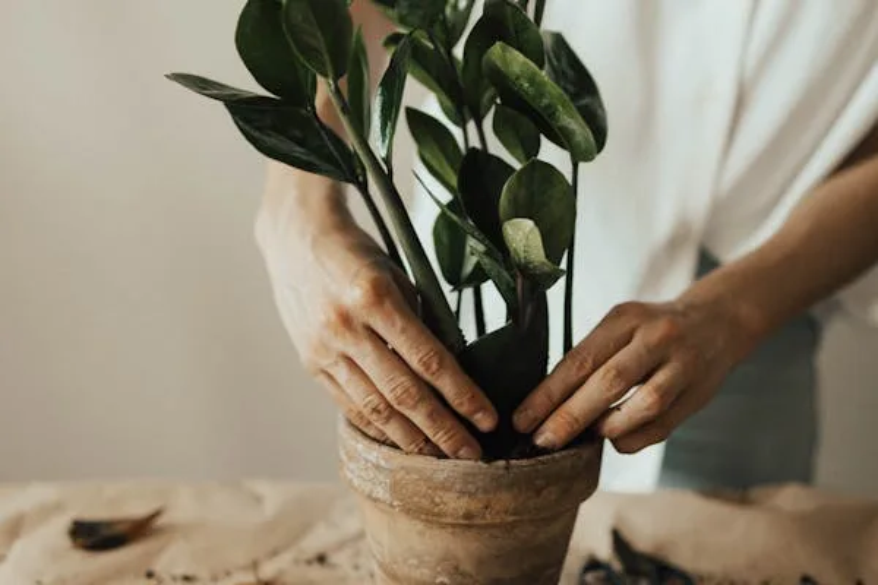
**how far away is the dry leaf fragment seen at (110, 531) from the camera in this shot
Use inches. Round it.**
Close to 41 in.

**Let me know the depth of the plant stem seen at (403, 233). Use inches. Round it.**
It's roughly 33 in from the lens.

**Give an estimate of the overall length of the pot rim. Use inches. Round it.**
It's 6 in long.

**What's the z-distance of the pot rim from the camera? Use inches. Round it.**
Its depth is about 32 in.

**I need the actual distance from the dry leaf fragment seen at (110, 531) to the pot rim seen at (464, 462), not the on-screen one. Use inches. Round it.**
Estimated: 12 in.

